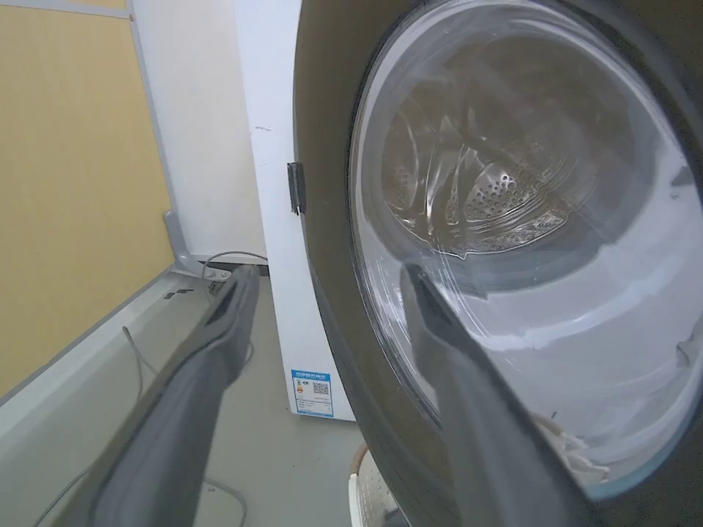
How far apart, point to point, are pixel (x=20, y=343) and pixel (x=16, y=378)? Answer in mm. 72 millimeters
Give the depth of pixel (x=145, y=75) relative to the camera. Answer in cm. 90.0 centimeters
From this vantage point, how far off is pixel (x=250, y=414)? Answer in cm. 70.6 centimeters
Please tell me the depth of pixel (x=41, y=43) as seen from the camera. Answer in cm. 64.0 centimeters
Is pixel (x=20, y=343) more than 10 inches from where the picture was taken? yes
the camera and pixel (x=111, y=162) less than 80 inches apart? yes
